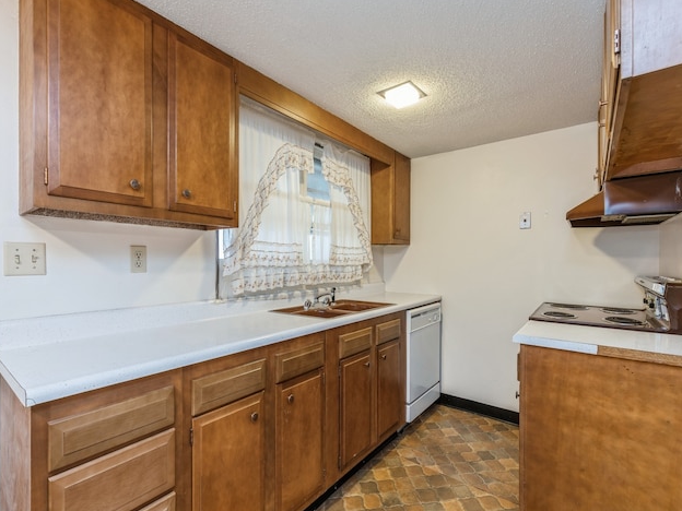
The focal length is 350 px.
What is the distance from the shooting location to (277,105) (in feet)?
6.39

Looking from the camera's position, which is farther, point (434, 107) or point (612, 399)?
point (434, 107)

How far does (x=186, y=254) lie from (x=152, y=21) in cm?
102

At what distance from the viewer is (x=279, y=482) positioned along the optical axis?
5.08 ft

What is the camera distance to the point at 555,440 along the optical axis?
1465mm

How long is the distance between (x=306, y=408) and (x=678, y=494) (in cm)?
144

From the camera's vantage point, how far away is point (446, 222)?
10.2ft

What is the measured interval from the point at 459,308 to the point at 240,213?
202 centimetres

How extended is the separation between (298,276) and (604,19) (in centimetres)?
202

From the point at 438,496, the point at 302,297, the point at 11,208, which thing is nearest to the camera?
the point at 11,208

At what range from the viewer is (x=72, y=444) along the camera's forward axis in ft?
3.14

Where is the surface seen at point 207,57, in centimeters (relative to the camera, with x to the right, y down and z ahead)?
(-60, -89, 157)

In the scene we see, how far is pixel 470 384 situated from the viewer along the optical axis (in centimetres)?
295

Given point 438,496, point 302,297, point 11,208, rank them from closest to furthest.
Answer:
1. point 11,208
2. point 438,496
3. point 302,297

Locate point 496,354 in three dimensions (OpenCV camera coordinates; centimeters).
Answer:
(127, 81, 284)

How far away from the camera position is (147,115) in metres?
1.37

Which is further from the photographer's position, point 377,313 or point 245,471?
point 377,313

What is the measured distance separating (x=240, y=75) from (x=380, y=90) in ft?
2.55

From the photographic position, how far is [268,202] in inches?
84.8

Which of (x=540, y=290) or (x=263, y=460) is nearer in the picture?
(x=263, y=460)

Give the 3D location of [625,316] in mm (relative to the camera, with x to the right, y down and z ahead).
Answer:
(1646, 351, 2005)

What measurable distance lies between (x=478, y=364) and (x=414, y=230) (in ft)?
4.24

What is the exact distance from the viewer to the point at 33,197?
3.73ft
